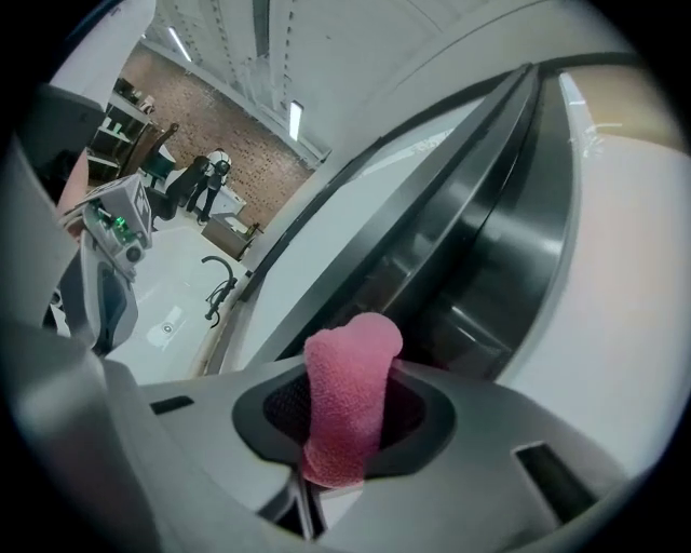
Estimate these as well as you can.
[request] Give the depth of the spot at (205, 229) relative to the camera.
Options: 2.62 meters | 1.35 meters | 0.70 meters | 5.07 meters
[reply] 1.35 meters
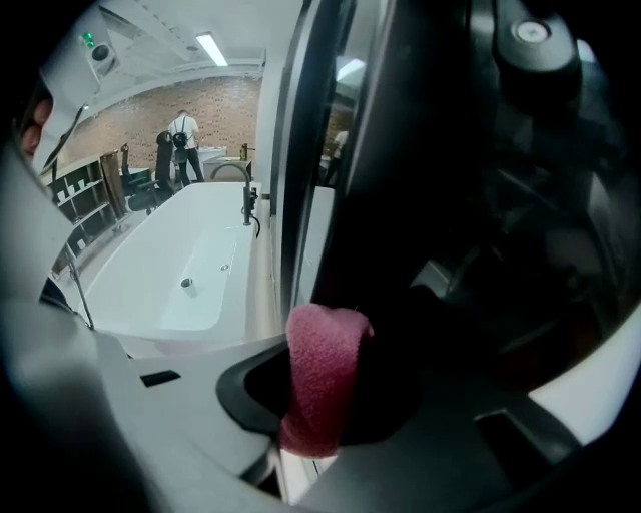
[request] Give the depth of the spot at (245, 197) relative to the camera.
Options: 0.22 meters | 0.39 meters | 0.13 meters | 0.68 meters
[reply] 0.68 meters
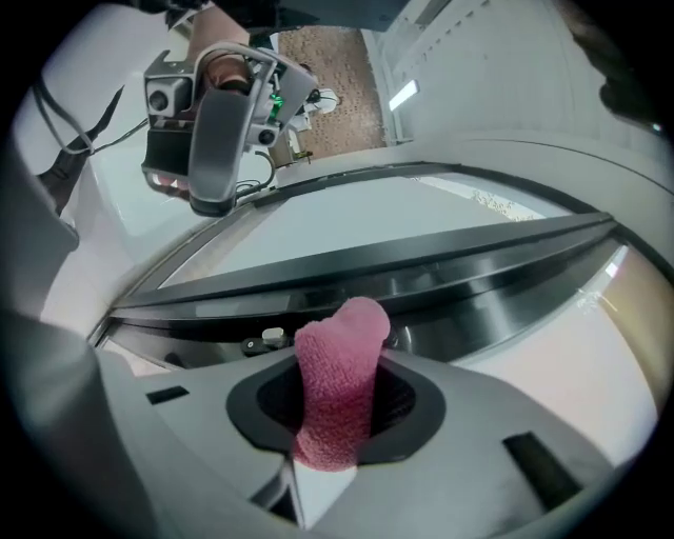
[request] Give the depth of the spot at (265, 173) relative to the camera.
Options: 1.32 meters | 0.40 meters | 0.88 meters | 0.59 meters
[reply] 1.32 meters
